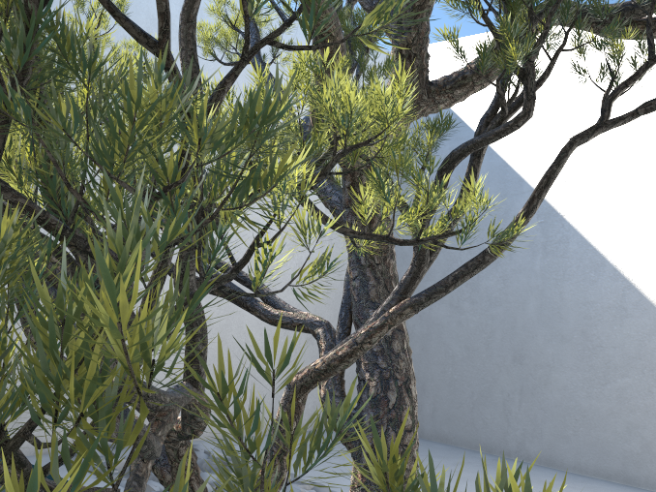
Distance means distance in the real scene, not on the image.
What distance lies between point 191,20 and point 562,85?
4675mm

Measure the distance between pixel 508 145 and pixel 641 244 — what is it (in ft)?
3.67

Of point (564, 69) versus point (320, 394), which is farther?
point (564, 69)

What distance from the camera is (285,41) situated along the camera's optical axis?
5.67 metres

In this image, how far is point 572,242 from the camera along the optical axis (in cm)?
522

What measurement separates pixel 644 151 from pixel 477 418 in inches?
76.8

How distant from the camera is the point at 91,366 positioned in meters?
0.25

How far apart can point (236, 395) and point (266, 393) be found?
5.39 metres

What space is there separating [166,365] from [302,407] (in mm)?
3502

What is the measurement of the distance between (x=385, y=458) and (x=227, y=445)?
0.06 m

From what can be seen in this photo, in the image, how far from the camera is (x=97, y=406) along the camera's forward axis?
26 cm

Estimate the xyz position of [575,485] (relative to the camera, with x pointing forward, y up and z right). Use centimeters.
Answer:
(473, -133, 137)

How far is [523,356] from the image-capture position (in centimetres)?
539

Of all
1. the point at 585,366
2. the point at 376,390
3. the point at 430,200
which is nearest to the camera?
the point at 430,200

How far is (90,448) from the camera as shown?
9.0 inches

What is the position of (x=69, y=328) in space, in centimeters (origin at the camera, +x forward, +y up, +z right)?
(26, -3, -8)

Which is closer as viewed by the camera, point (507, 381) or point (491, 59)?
point (491, 59)

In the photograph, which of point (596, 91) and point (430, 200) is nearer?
point (430, 200)

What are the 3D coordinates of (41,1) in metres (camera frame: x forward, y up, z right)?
(0.45, 0.13, -0.15)

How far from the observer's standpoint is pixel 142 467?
0.93 meters

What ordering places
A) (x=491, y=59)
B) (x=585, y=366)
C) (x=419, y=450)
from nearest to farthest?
(x=491, y=59) < (x=585, y=366) < (x=419, y=450)

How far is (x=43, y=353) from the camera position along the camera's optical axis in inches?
10.0

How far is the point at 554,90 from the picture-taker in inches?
213
